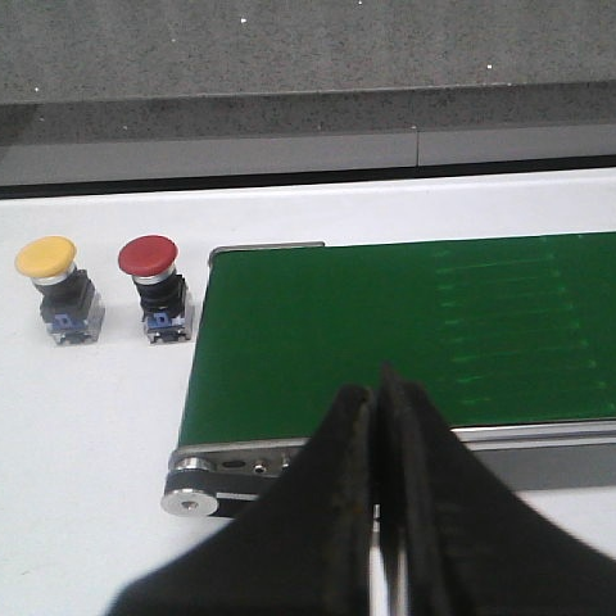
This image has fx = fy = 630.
**Would someone who claims the red button @ (x=146, y=256) lies right of the image centre be mistaken?**
yes

**Which one, the red button @ (x=146, y=256) or the yellow button @ (x=46, y=257), is not the rightmost of the two?**
the yellow button

